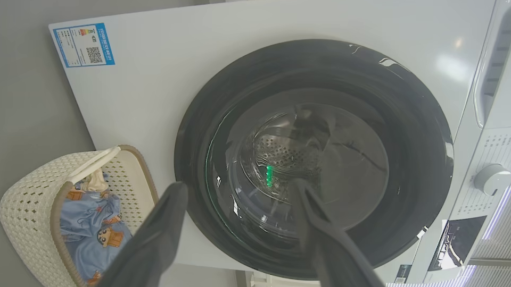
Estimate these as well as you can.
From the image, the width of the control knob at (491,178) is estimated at 5.3 centimetres.
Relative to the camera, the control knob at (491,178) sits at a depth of 44.0 centimetres.
